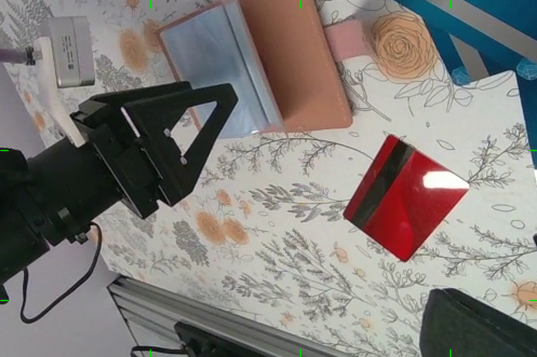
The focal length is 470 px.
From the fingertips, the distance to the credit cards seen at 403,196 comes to 238mm.
